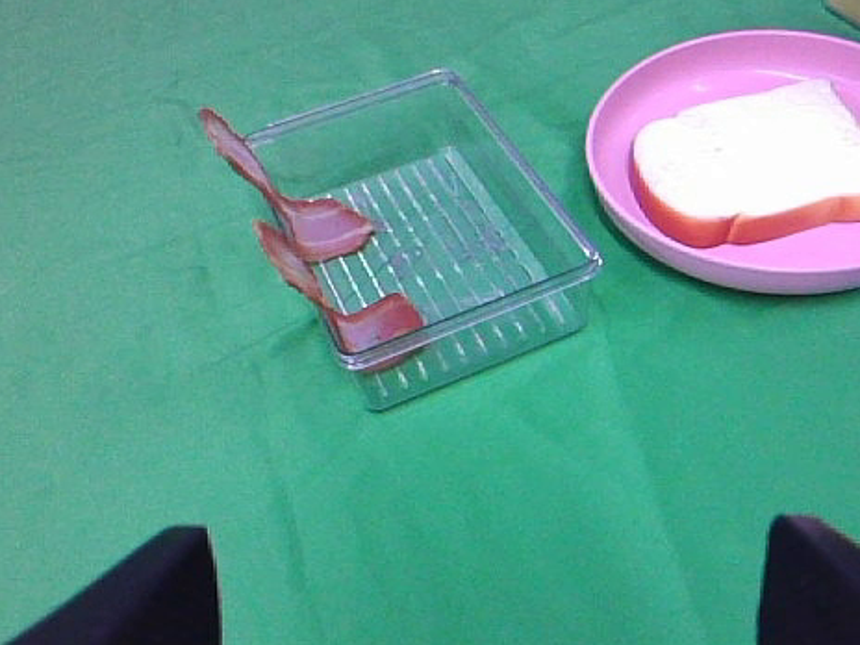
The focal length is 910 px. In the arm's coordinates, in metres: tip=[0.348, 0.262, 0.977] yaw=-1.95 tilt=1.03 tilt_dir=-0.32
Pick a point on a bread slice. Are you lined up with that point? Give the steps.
Bread slice: pixel (771, 164)
Going straight down, the gripper lands: below the image
Error right in the image ≈ 0.141 m
Error up in the image ≈ 0.336 m
Image right, in the arm's axes = (cos(yaw), sin(yaw)) = (cos(-1.95), sin(-1.95)) = (-0.370, -0.929)
Image up, in the arm's axes = (-sin(yaw), cos(yaw)) = (0.929, -0.370)
Move = error right × image right + error up × image up = 0.141 × (-0.370, -0.929) + 0.336 × (0.929, -0.370) = (0.260, -0.255) m
Goal = tip + move = (0.348, 0.262) + (0.260, -0.255) = (0.608, 0.007) m
Length of the move = √(0.260² + (-0.255)²) = 0.364 m
Lined up (within 0.02 m)? 0.364 ≥ 0.02, so no
